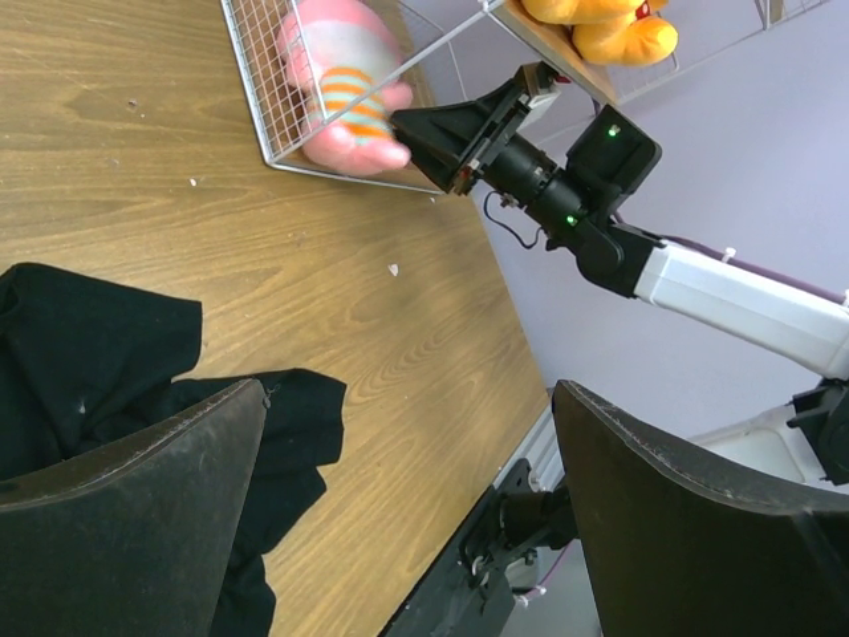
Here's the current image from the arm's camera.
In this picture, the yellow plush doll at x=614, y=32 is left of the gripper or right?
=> Right!
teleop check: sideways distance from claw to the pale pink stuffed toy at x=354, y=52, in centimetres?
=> 6.2 cm to the left, more or less.
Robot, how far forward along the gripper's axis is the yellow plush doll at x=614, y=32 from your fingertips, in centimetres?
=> Around 40.0 cm forward.
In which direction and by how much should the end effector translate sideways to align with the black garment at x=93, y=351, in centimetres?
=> Close to 19.7 cm to the left.
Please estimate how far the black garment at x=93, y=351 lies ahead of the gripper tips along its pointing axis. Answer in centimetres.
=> The black garment at x=93, y=351: 10.7 cm.
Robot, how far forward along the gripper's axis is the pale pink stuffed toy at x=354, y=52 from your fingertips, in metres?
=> About 0.424 m, forward only.
